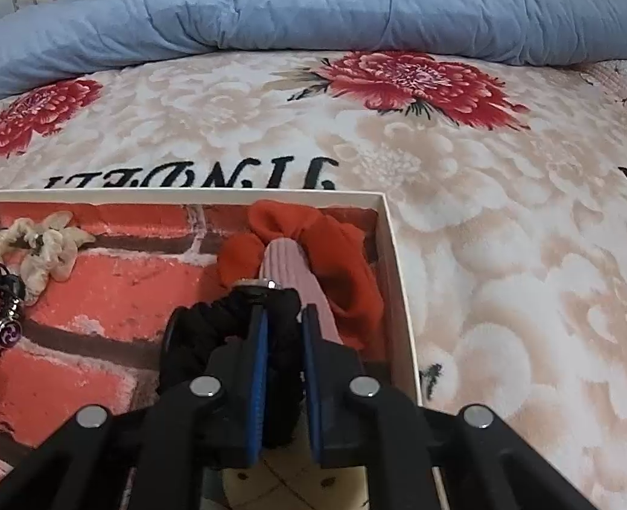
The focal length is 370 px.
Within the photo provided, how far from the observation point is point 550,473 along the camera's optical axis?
2.04 inches

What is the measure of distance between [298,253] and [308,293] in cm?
2.3

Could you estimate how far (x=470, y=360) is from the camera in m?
0.176

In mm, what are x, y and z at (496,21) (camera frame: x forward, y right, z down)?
(461, 309, -364)

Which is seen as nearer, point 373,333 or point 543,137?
point 373,333

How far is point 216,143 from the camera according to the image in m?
0.318

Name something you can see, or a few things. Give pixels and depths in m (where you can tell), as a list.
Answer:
- black scrunchie (215, 341)
- floral bedspread (522, 245): 0.222 m
- pink hair band (289, 262)
- red scrunchie (341, 268): 0.164 m
- rolled blue quilt (311, 3): 0.474 m

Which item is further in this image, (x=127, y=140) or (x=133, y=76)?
(x=133, y=76)

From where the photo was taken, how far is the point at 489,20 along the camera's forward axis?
462 mm

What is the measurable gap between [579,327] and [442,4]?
52.1 cm

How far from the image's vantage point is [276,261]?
0.540ft

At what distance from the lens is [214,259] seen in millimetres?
226

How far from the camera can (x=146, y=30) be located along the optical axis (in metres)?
0.480

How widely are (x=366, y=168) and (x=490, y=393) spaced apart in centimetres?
19.5

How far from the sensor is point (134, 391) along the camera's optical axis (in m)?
0.162

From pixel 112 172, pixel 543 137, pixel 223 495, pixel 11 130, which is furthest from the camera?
pixel 11 130

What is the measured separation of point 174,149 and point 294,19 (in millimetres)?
328

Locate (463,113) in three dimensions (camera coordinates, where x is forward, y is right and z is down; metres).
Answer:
(0.361, 0.167, -0.149)
